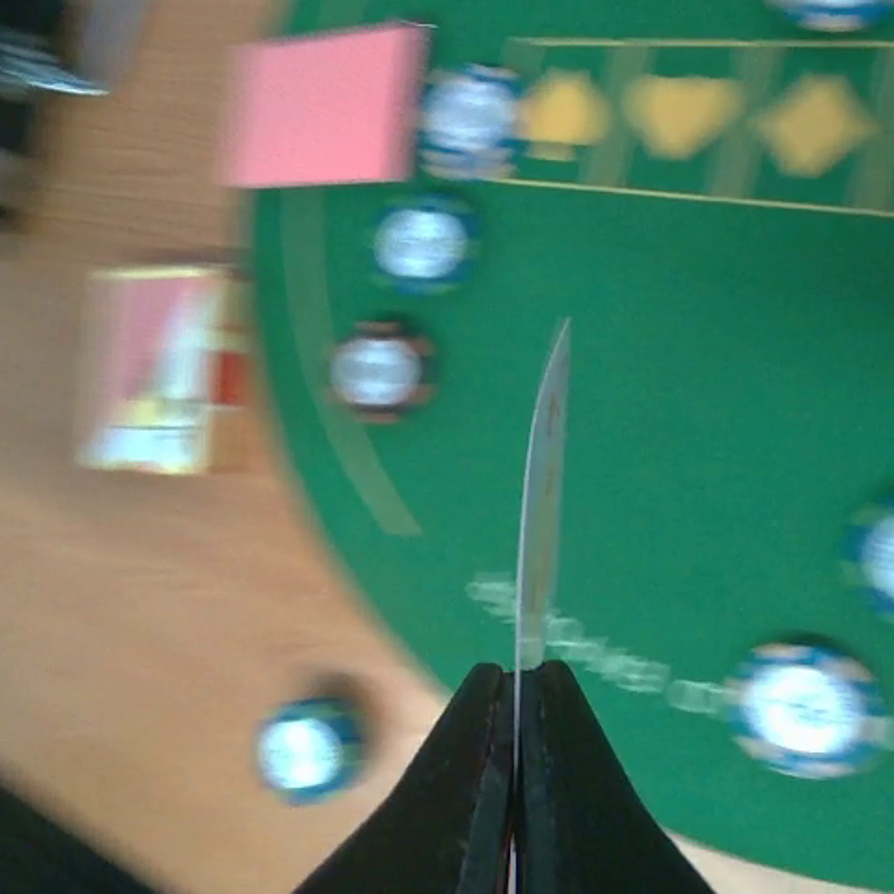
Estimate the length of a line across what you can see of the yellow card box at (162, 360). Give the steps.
Real span ≈ 9.4 cm
Opposite edges: (162, 265), (162, 474)
Apparent span = 474 - 265 = 209 px
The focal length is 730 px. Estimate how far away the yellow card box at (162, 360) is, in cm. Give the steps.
Distance = focal length * real span / apparent span = 730 * 9.4 / 209 = 32.8 cm
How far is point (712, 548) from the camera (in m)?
0.24
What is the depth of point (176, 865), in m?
0.33
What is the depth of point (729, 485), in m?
0.24
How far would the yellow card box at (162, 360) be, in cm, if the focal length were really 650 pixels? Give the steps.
Distance = focal length * real span / apparent span = 650 * 9.4 / 209 = 29.2 cm
